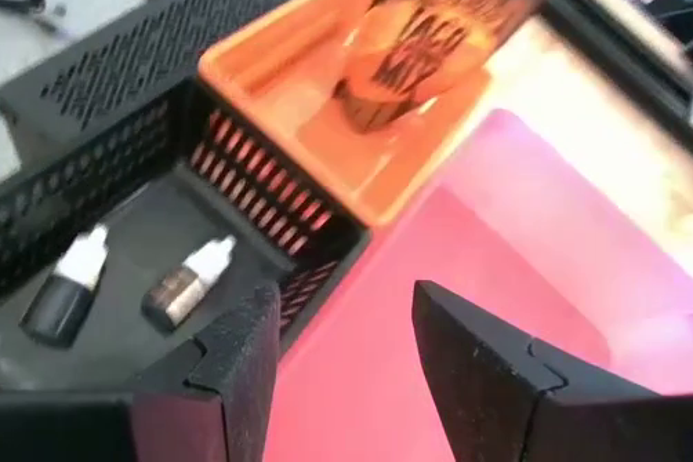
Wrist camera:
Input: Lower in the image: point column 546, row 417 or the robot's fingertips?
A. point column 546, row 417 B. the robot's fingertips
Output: A.
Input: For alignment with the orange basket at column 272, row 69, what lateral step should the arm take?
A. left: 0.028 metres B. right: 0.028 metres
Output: A.
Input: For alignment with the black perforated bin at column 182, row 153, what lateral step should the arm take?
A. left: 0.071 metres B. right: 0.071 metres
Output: A.
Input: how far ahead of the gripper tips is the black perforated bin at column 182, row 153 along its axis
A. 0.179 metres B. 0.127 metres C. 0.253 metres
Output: B.
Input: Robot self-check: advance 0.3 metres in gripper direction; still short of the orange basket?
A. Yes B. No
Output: B.
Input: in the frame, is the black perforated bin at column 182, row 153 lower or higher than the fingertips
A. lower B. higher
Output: B.
